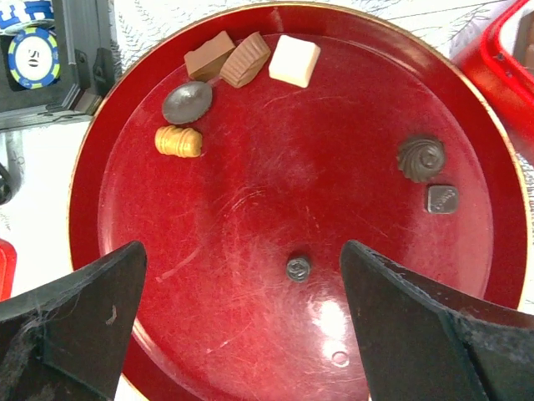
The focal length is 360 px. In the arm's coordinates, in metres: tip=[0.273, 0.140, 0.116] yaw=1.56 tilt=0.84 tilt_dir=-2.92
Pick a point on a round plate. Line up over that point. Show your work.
Round plate: at (294, 187)
Going straight down, the gripper lands at: (282, 220)
Gap right in the image ≈ 0.008 m
Gap up in the image ≈ 0.023 m
Image right, in the arm's axes = (cos(yaw), sin(yaw)) = (cos(1.56), sin(1.56)) = (0.011, 1.000)
Image up, in the arm's axes = (-sin(yaw), cos(yaw)) = (-1.000, 0.011)
Move = gap right × image right + gap up × image up = 0.008 × (0.011, 1.000) + 0.023 × (-1.000, 0.011) = (-0.023, 0.008) m
New position = tip + move = (0.273, 0.140) + (-0.023, 0.008) = (0.250, 0.148) m
Length of the move = √((-0.023)² + 0.008²) = 0.024 m
Already lined up (within 0.02 m)? 0.024 ≥ 0.02, so no
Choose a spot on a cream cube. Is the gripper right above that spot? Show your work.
Cream cube: at (296, 54)
Going straight down, the gripper lands at: (282, 220)
Gap right in the image ≈ 0.012 m
Gap up in the image ≈ 0.107 m
Image right, in the arm's axes = (cos(yaw), sin(yaw)) = (cos(1.56), sin(1.56)) = (0.011, 1.000)
Image up, in the arm's axes = (-sin(yaw), cos(yaw)) = (-1.000, 0.011)
Move = gap right × image right + gap up × image up = 0.012 × (0.011, 1.000) + 0.107 × (-1.000, 0.011) = (-0.107, 0.013) m
New position = tip + move = (0.273, 0.140) + (-0.107, 0.013) = (0.166, 0.153) m
Length of the move = √((-0.107)² + 0.013²) = 0.108 m
Lined up (within 0.02 m)? 0.108 ≥ 0.02, so no
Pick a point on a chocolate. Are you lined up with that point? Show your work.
Chocolate: at (205, 58)
Going straight down, the gripper lands at: (282, 220)
Gap right in the image ≈ -0.047 m
Gap up in the image ≈ 0.107 m
Image right, in the arm's axes = (cos(yaw), sin(yaw)) = (cos(1.56), sin(1.56)) = (0.011, 1.000)
Image up, in the arm's axes = (-sin(yaw), cos(yaw)) = (-1.000, 0.011)
Move = gap right × image right + gap up × image up = -0.047 × (0.011, 1.000) + 0.107 × (-1.000, 0.011) = (-0.108, -0.046) m
New position = tip + move = (0.273, 0.140) + (-0.108, -0.046) = (0.165, 0.094) m
Length of the move = √((-0.108)² + (-0.046)²) = 0.117 m
Lined up (within 0.02 m)? 0.117 ≥ 0.02, so no
